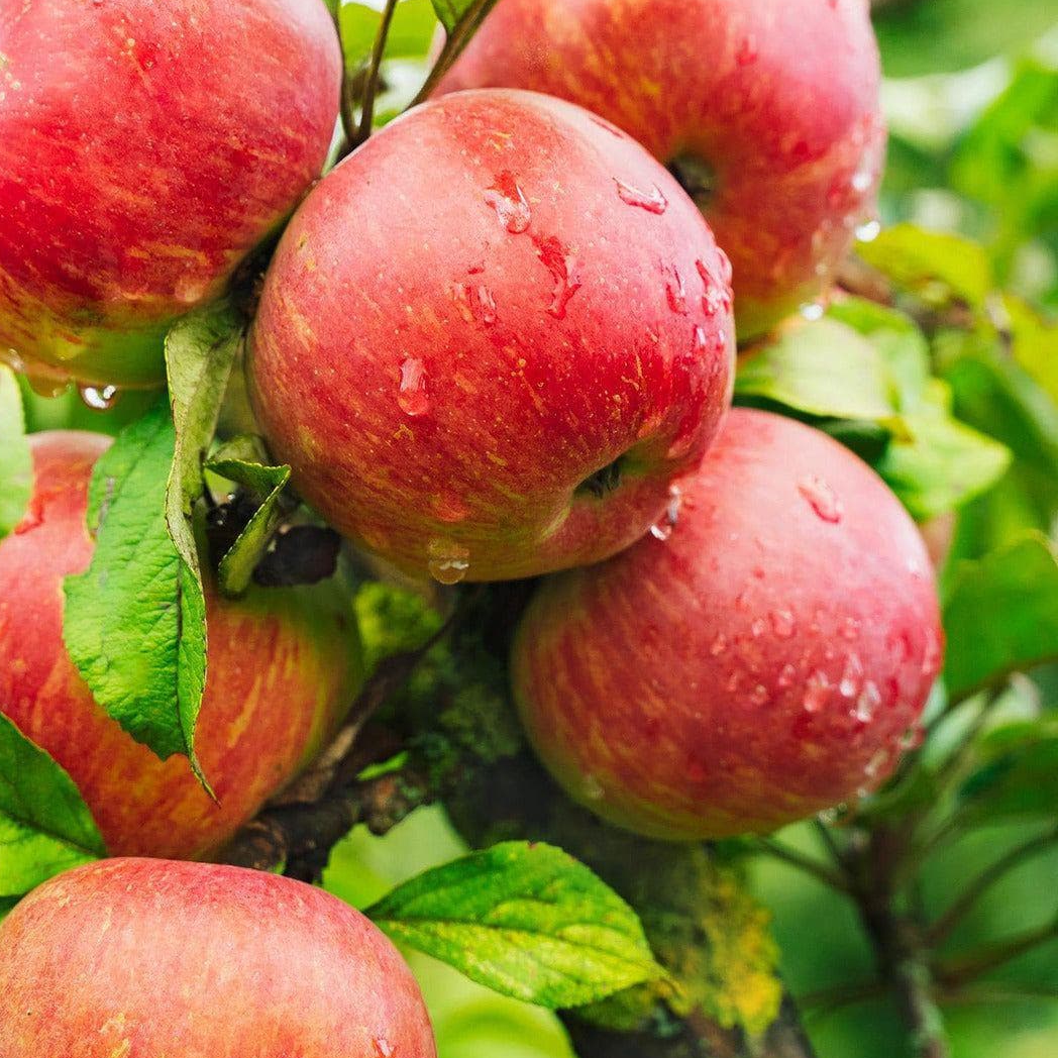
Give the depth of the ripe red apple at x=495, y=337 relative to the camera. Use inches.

roughly 12.3 inches

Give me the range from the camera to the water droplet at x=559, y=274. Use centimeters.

roughly 31.6 centimeters

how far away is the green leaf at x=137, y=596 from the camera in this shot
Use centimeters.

roughly 32.8 centimeters

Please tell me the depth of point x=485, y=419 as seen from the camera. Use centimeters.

roughly 31.5 centimeters

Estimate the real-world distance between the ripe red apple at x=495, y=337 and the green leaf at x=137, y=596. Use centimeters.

roughly 7.3 centimeters

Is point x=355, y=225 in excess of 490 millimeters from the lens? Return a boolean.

false

